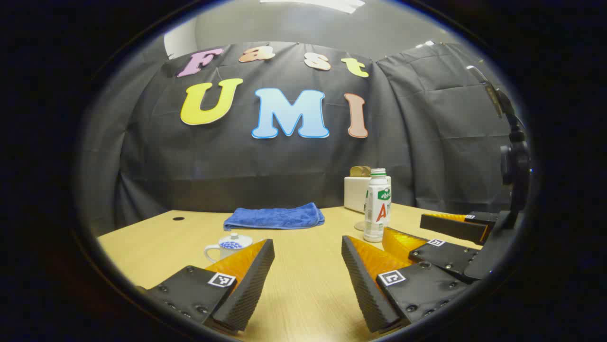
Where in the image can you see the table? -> (303,280)
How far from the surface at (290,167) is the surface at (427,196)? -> Around 74.7 cm.
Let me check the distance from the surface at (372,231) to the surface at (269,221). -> 33.0 cm
